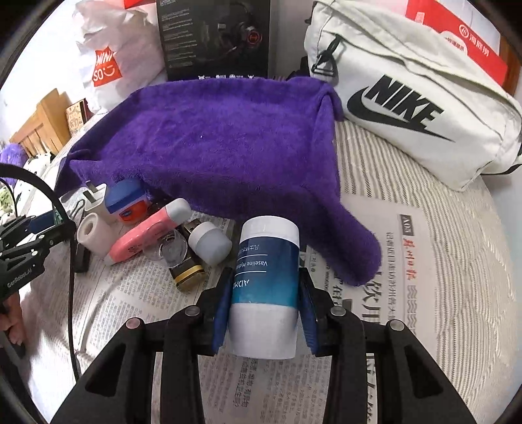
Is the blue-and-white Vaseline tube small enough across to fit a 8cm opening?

yes

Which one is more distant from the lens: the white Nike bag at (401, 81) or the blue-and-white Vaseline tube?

the white Nike bag

